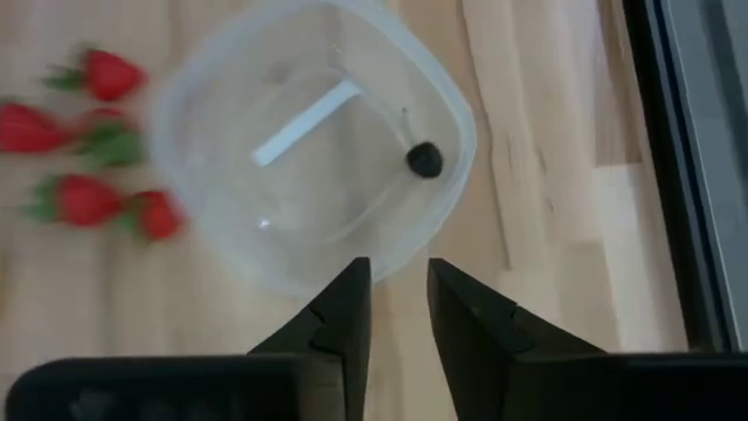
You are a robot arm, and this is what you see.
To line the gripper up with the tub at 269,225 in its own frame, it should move 80 millimeters left and 43 millimeters down.
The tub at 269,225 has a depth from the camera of 255 millimeters.
